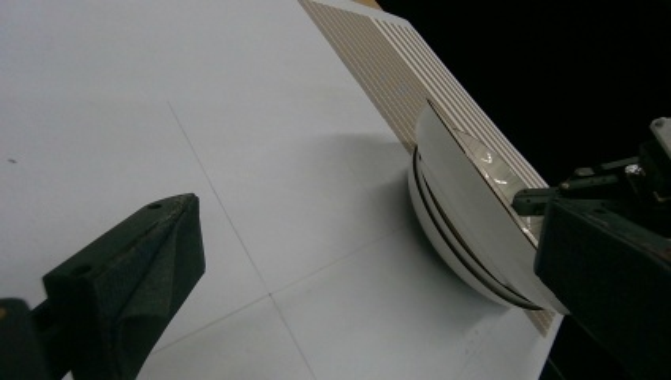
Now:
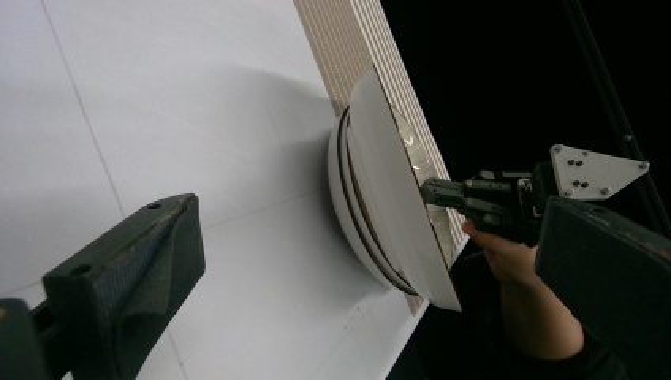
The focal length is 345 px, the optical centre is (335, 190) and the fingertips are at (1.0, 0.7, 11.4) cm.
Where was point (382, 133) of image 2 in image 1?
[448, 156]
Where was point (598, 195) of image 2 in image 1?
out of view
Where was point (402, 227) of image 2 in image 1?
[494, 236]
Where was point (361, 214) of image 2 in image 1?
[453, 236]
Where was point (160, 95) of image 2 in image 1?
[264, 174]
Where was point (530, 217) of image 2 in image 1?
[654, 204]
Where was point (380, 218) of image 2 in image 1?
[471, 236]
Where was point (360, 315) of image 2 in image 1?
[480, 339]
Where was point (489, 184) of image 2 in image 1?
[590, 180]
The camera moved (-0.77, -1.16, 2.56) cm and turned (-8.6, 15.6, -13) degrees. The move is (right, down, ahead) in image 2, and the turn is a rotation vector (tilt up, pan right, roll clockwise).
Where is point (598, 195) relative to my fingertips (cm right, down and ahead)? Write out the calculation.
Match in image 1: out of view, so can't triangulate
Depth ≈ 26.8 cm
Right of the camera ≈ 20.7 cm
Down from the camera ≈ 0.4 cm
From the fingertips = (right, down, depth) - fingertips = (20.7, 0.4, 26.8) - (1.0, 0.7, 11.4) = (19.7, -0.3, 15.4) cm
Between the fingers? no
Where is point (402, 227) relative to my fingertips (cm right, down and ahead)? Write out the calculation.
Match in image 1: (494, 236)
Lens distortion: small
Corrected for the turn = (494, 236) rotated by (8.6, -15.6, 13) degrees = (383, 204)
Disparity in y = 204 - 227 = -23 px
Pixels from centre = 204 - 190 = 14 px
Depth = (focal length · move down - pixels from centre · move ahead) / disparity = (345 · (-1.16) - 14 · 2.56) / (-23) = (-400.2 - 35.84) / (-23) = -436.04 / (-23) = 19.0 cm
Right of the camera = (x - centre x) · depth / focal length = (402 - 335) · 19.0 / 345 = 3.7 cm
Down from the camera = (y - centre y) · depth / focal length = (227 - 190) · 19.0 / 345 = 2.0 cm
From the fingertips = (right, down, depth) - fingertips = (3.7, 2.0, 19.0) - (1.0, 0.7, 11.4) = (2.7, 1.3, 7.6) cm
Between the fingers? no
